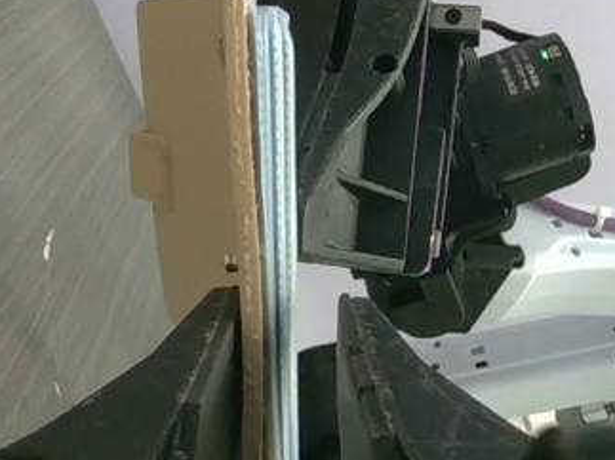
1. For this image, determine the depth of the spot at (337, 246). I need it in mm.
246 millimetres.
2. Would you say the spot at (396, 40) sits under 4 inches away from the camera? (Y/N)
N.
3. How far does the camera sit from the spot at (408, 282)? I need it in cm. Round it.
39 centimetres.
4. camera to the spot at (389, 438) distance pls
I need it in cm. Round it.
8 centimetres.
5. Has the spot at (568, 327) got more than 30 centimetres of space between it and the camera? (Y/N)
Y.
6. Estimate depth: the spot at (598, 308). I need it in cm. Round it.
45 centimetres.
